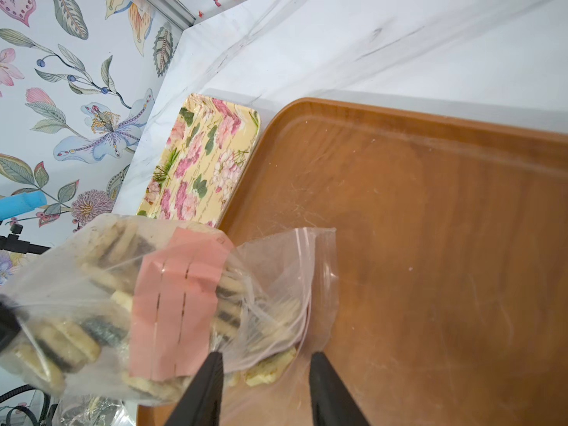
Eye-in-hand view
how much the gripper must go left-right, up-down and front-back for touching the brown tray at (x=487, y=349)?
0.08 m to the right, then 0.01 m up, then 0.00 m forward
